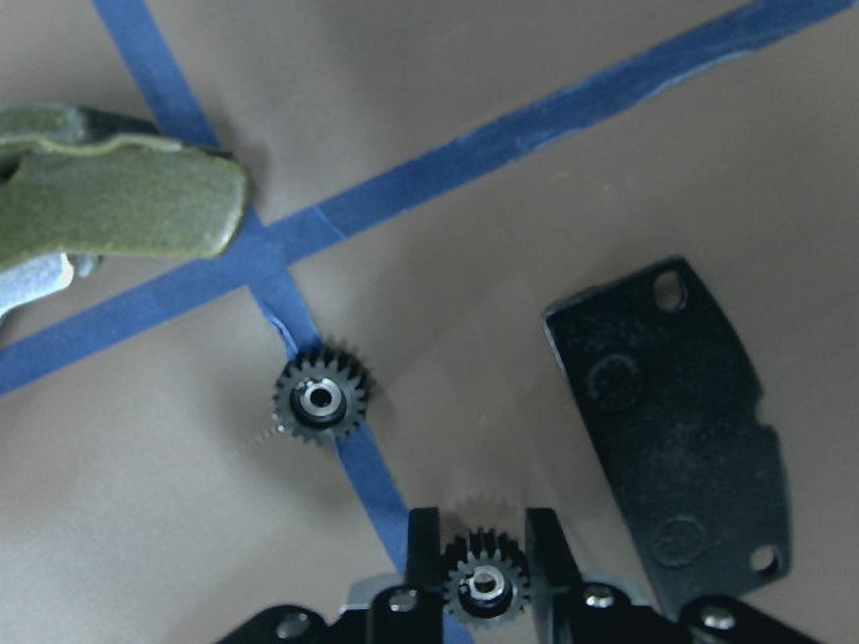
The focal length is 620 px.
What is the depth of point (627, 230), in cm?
14.8
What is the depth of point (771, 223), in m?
0.149
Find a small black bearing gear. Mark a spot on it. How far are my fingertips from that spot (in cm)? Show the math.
Where the fingertips would meet: at (481, 546), depth ~ 16.0 cm
Small black bearing gear: at (320, 389), depth ~ 14.6 cm
Forward = object depth - fingertip depth = 14.6 - 16.0 = -1.4 cm
Right of the fingertips ~ -3.9 cm
Down from the fingertips ~ -4.2 cm
Total distance = sqrt(forward**2 + right**2 + down**2) = sqrt((-1.4)**2 + (-3.9)**2 + (-4.2)**2) = 5.9 cm
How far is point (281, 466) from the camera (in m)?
0.157
